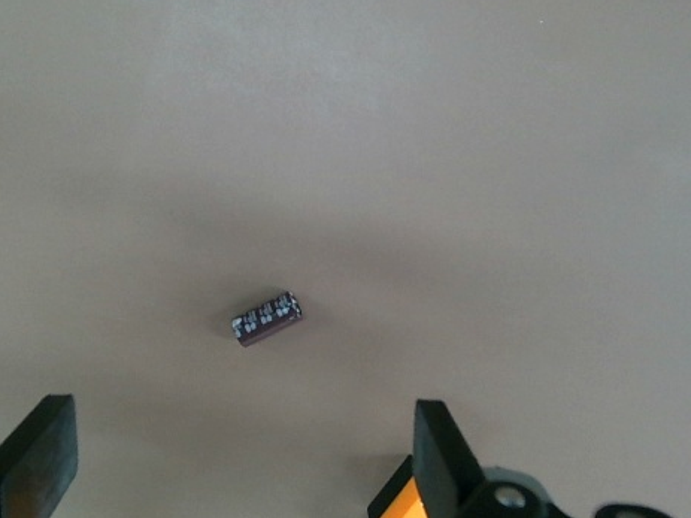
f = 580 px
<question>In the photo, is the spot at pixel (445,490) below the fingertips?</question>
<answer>Yes.</answer>
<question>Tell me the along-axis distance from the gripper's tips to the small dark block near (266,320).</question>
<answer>The small dark block near (266,320): 364 millimetres.</answer>
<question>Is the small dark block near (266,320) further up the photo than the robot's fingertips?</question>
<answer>Yes.</answer>
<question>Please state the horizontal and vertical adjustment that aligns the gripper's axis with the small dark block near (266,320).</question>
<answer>You'd move 7 millimetres left and 91 millimetres down.</answer>
